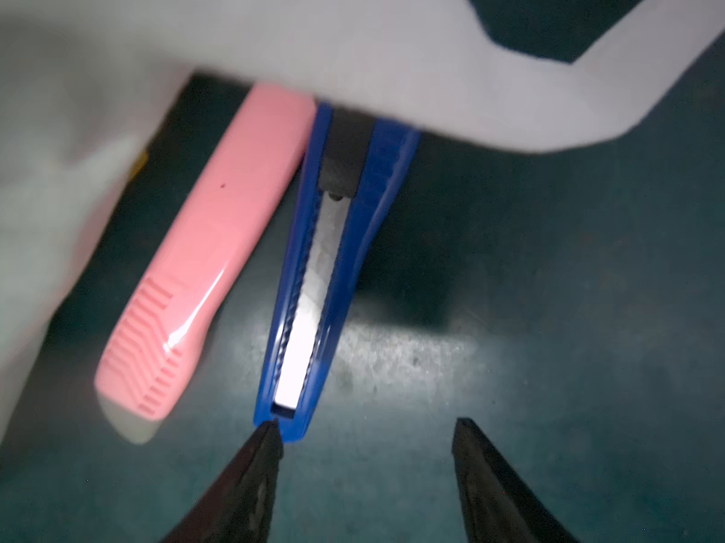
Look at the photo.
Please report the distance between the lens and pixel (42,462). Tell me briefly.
It's 6.2 inches away.
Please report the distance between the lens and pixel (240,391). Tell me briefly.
It's 5.6 inches away.
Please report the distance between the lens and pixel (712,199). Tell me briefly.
It's 4.5 inches away.
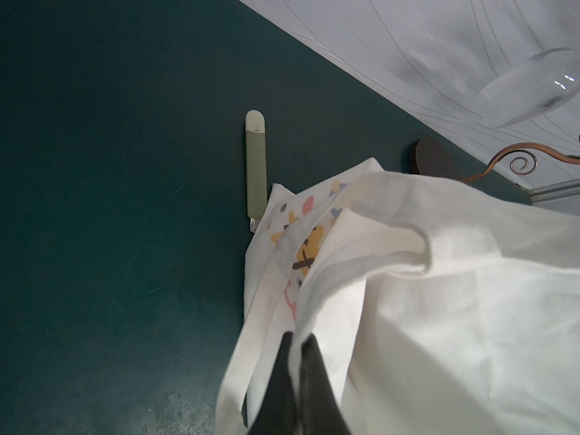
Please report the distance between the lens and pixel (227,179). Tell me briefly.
It's 12.8 inches away.
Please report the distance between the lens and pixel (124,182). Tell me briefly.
It's 11.0 inches away.
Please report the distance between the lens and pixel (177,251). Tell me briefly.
It's 11.3 inches away.
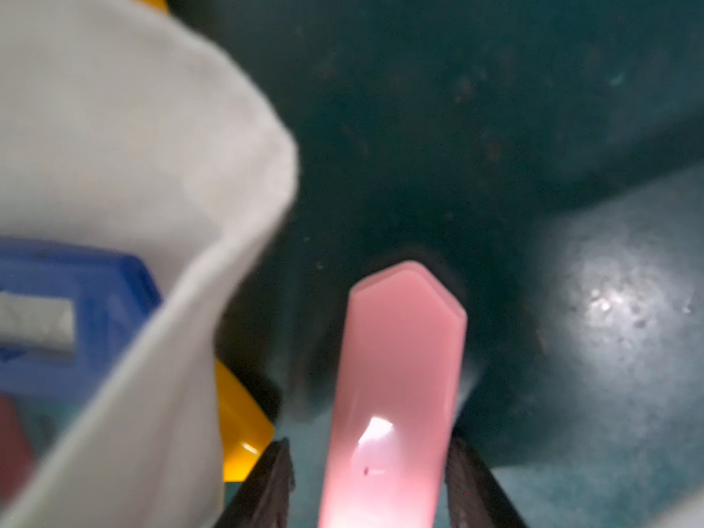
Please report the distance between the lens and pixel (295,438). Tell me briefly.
It's 4.4 inches away.
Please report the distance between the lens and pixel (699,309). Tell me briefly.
It's 2.8 inches away.
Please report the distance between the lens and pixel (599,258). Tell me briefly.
It's 2.8 inches away.
